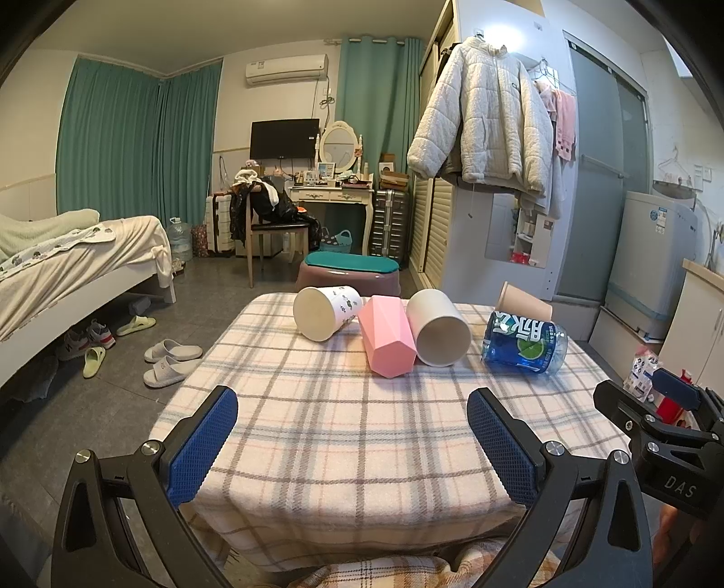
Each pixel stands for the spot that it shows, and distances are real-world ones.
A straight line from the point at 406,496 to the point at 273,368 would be 200mm long.
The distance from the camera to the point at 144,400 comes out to 810mm.
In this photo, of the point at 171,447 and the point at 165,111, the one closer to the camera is the point at 171,447.
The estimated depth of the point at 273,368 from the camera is 305mm.
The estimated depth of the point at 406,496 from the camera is 170mm.
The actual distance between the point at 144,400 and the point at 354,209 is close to 2182mm.
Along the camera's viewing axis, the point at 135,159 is 2182mm out.
